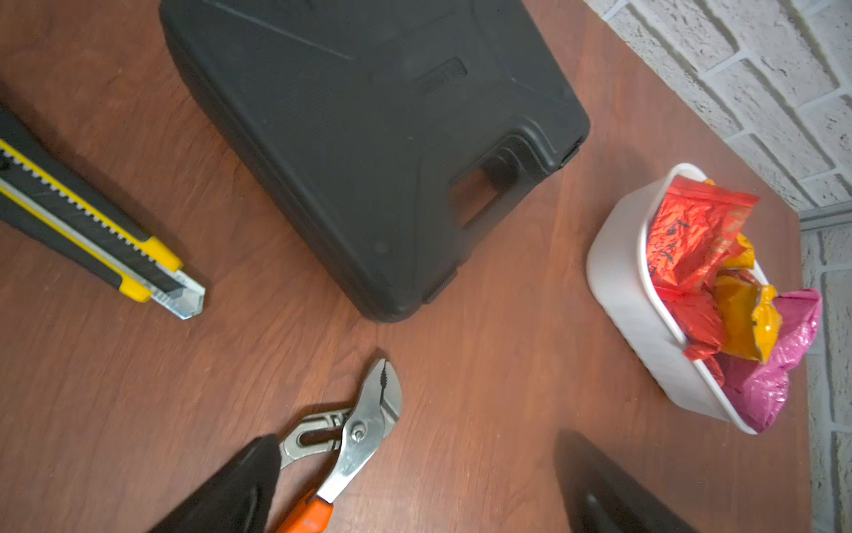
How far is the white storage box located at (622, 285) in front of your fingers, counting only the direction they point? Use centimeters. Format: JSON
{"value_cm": 17.6}
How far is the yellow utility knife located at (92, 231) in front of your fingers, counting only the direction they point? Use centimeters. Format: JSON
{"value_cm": 8.7}
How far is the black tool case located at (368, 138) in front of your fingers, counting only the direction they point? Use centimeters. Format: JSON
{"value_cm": 11.7}
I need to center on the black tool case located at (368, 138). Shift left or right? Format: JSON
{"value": "left"}
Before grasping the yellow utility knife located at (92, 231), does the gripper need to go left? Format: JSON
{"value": true}
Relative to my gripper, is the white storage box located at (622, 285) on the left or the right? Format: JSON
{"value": "right"}
